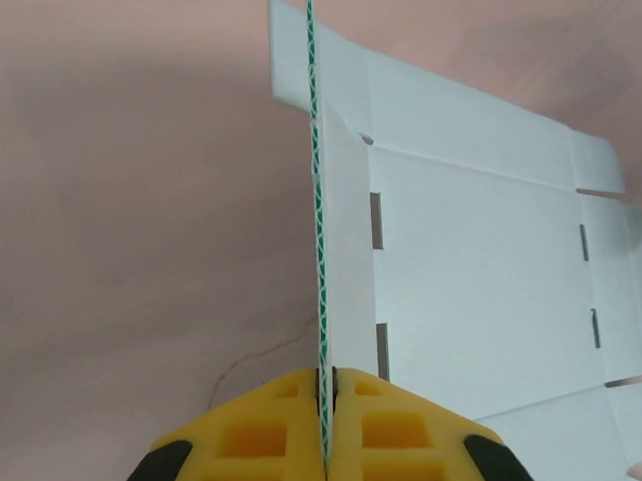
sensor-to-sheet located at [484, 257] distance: 17.6 cm
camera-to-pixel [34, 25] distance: 21.9 cm
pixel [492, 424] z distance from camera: 16.6 cm
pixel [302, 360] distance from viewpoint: 19.2 cm
